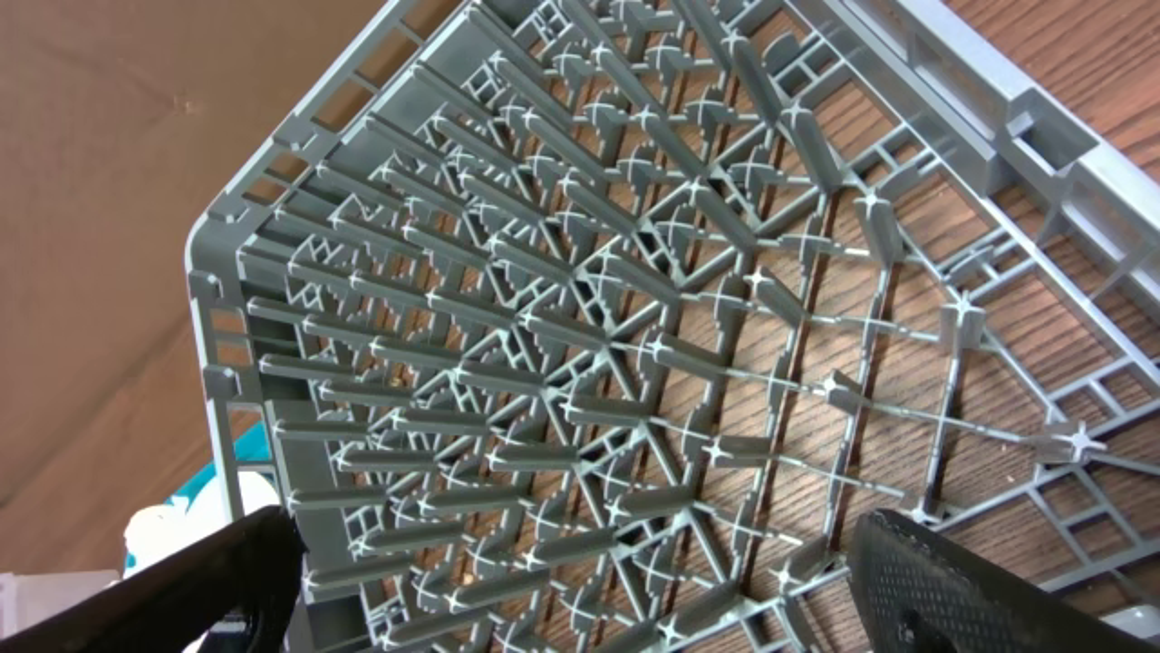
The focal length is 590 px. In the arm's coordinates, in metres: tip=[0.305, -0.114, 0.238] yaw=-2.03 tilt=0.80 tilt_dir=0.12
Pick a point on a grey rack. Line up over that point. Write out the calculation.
Grey rack: at (405, 305)
Where the gripper would land: (808, 484)
Gap right in the picture ≈ -0.287 m
Gap up in the picture ≈ 0.126 m
Picture right, in the arm's axes = (cos(yaw), sin(yaw)) = (cos(-2.03), sin(-2.03)) = (-0.443, -0.896)
Picture up, in the arm's axes = (-sin(yaw), cos(yaw)) = (0.896, -0.443)
Move = gap right * picture right + gap up * picture up = -0.287 * (-0.443, -0.896) + 0.126 * (0.896, -0.443) = (0.240, 0.201) m
Target = tip + move = (0.305, -0.114) + (0.240, 0.201) = (0.545, 0.087) m
Distance to move = sqrt(0.240^2 + 0.201^2) = 0.313 m
Lined up to begin with (within 0.02 m)? 0.313 >= 0.02, so no
